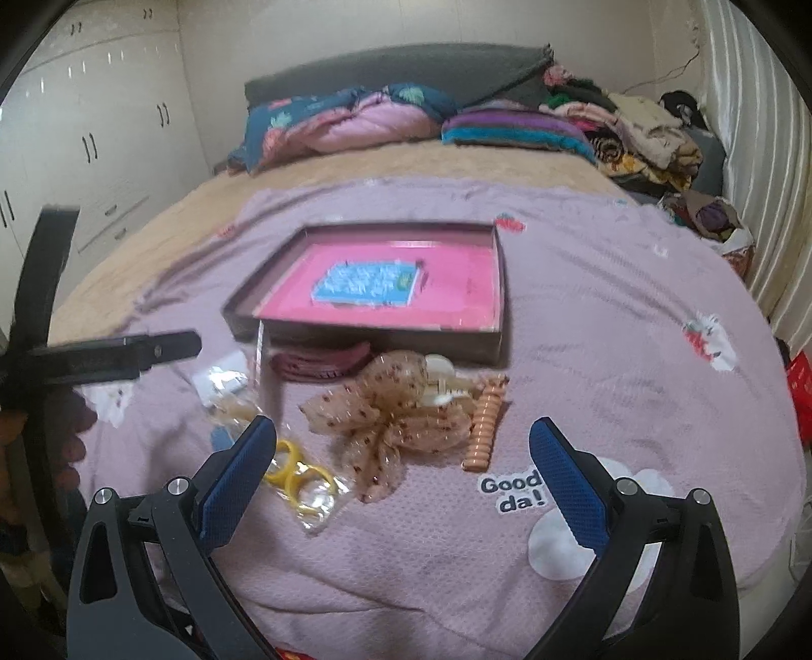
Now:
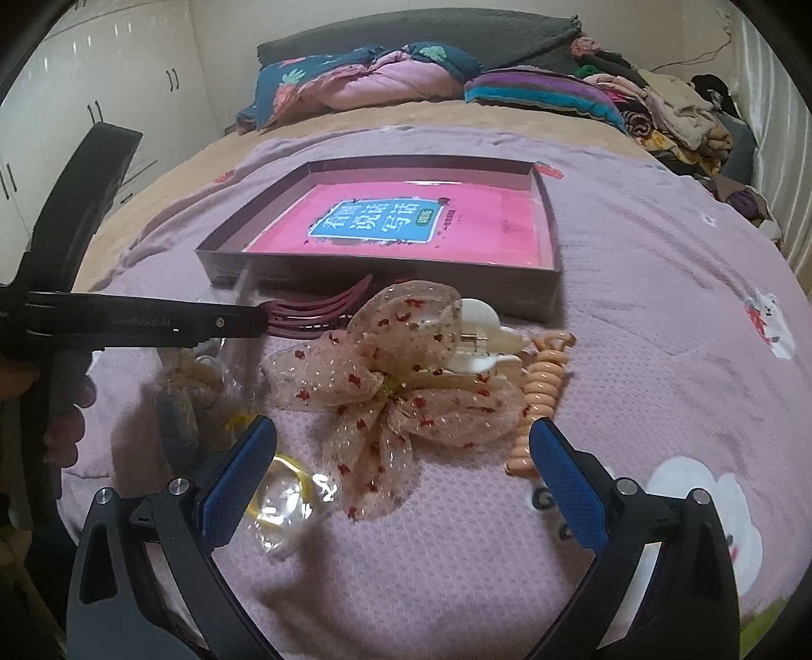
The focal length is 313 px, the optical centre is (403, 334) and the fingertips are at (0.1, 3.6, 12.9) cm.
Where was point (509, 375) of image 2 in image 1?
[463, 405]
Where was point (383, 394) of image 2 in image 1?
[380, 421]
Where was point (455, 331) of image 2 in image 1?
[423, 380]
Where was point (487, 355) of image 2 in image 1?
[447, 393]
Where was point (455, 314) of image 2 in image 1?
[422, 371]
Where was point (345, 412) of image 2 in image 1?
[356, 433]
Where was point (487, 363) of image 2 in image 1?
[446, 399]
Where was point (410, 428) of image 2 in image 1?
[397, 442]
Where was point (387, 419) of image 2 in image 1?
[382, 437]
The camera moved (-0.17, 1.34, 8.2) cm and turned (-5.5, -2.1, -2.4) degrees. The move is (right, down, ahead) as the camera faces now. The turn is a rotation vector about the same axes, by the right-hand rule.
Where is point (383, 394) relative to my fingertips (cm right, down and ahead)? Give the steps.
Match in image 1: (380, 421)
Lens distortion: small
With the camera's turn undone = (380, 421) rotated by (5.5, 2.1, 2.4) degrees = (389, 388)
Parallax in x = 389 − 383 = 6 px, too small to triangulate
Depth ≈ 13.3 cm
Right of the camera = (x − centre x) × depth / focal length = (383 − 403) × 13.3 / 313 = -0.8 cm
Down from the camera = (y − centre y) × depth / focal length = (394 − 334) × 13.3 / 313 = 2.5 cm
From the fingertips = (right, down, depth) − fingertips = (-0.8, 2.5, 13.3) − (0.1, 3.6, 12.9) = (-0.9, -1.1, 0.4) cm
If I closed now, would that point be between the fingertips? maybe
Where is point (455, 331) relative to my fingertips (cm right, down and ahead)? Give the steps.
Match in image 1: (423, 380)
Lens distortion: small
With the camera's turn undone = (423, 380) rotated by (5.5, 2.1, 2.4) degrees = (433, 351)
Parallax in x = 433 − 455 = -22 px
Pixels from centre = 433 − 403 = 30 px
Depth = (focal length × move right − pixels from centre × move ahead) / parallax = (313 × (-0.17) − 30 × 8.2) / (-22) = (-53.21 − 246) / (-22) = -299.21 / (-22) = 13.6 cm
Right of the camera = (x − centre x) × depth / focal length = (455 − 403) × 13.6 / 313 = 2.3 cm
Down from the camera = (y − centre y) × depth / focal length = (331 − 334) × 13.6 / 313 = -0.1 cm
From the fingertips = (right, down, depth) − fingertips = (2.3, -0.1, 13.6) − (0.1, 3.6, 12.9) = (2.2, -3.7, 0.7) cm
If I closed now, would that point be between the fingertips? no
